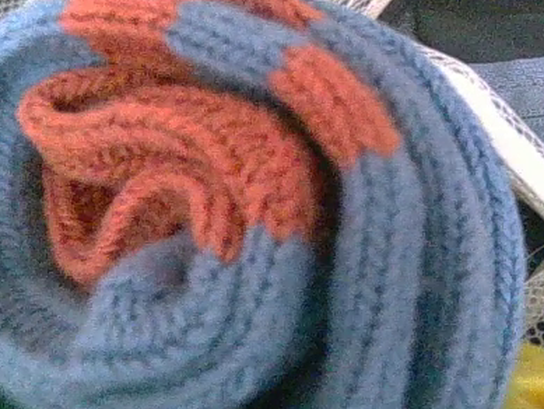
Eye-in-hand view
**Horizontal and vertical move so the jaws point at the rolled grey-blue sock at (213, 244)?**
Left: 1.2cm, then up: 4.2cm

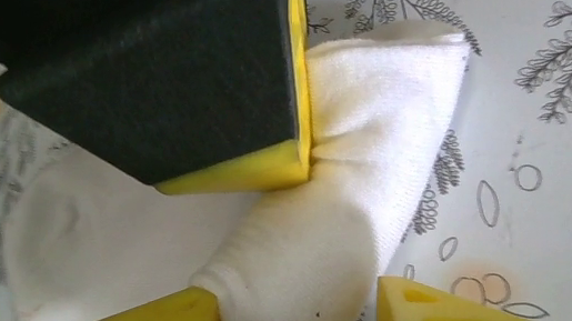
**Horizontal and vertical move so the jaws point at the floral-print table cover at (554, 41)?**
Right: 6.6cm, then up: 4.7cm

